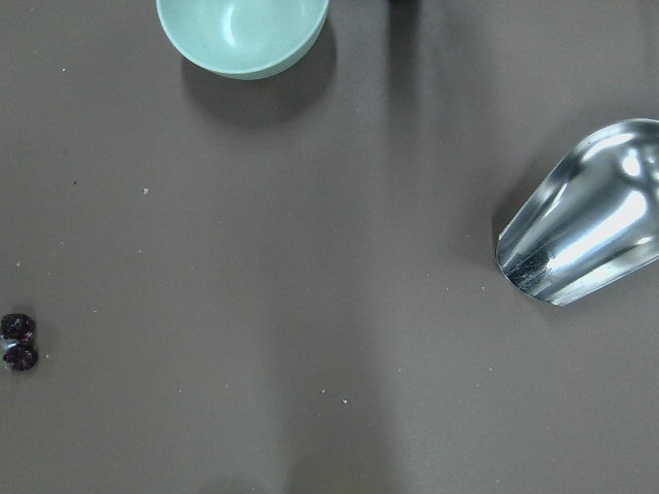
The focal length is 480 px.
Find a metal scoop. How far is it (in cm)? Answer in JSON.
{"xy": [584, 231], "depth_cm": 34.2}
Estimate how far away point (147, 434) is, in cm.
40.7
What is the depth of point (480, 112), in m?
0.38
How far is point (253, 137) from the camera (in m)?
0.40
